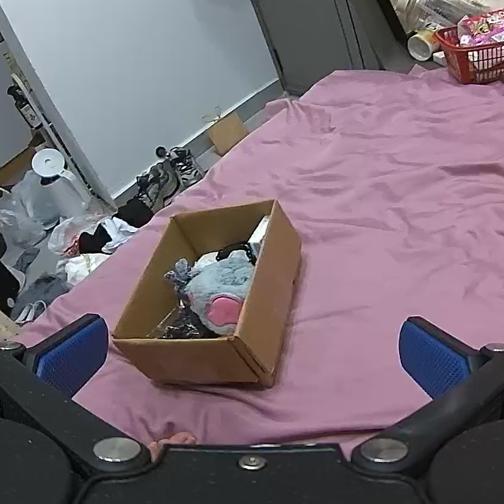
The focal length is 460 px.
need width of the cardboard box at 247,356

About 17.4 cm.

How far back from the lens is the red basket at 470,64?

About 70.6 cm.

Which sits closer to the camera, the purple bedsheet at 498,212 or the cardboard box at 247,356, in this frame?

The cardboard box.

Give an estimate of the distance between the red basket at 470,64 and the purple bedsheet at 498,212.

About 37.0 cm.

